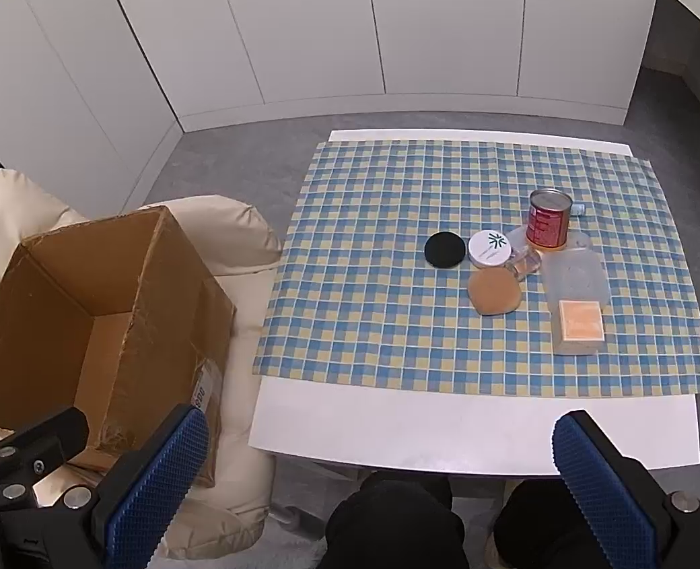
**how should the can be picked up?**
grip it around its sides and keep it upright as you lift, without knocking the things next to it.

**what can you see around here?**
there's a table with a checkered cloth, a can, a black disc, a white round lid-like thing, a tan round item, some clear plastic, a small orange-topped block and an open brown box.

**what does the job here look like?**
probably sorting or packing small items

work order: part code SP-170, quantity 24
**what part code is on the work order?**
SP-170

**closer to camera: point (455, 297) or the box at pixel (108, 305)?**
point (455, 297)

